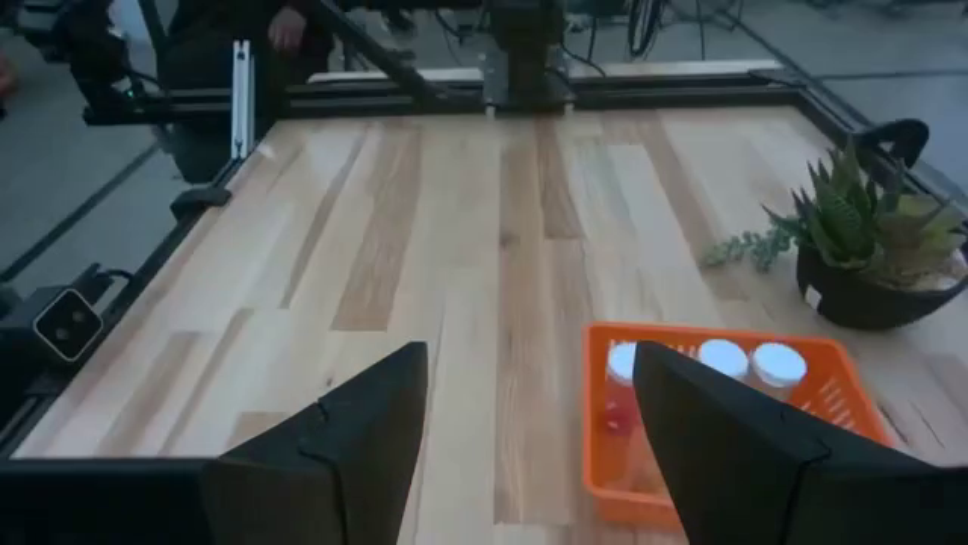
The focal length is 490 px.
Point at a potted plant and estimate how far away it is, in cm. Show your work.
Location: (882, 271)
Edges: (818, 310), (875, 182)
Span in the image = sqrt((875 - 818)^2 + (310 - 182)^2) = 140 px
Real span: about 9.9 cm
Distance = focal length * real span / span in the image = 490 * 9.9 / 140 = 34.6 cm
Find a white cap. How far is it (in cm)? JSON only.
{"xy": [778, 361], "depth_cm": 27.4}
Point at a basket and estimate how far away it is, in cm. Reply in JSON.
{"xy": [828, 394], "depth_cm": 28.6}
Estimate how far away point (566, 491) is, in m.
0.289
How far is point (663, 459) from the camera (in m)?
0.092
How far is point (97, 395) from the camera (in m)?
0.352
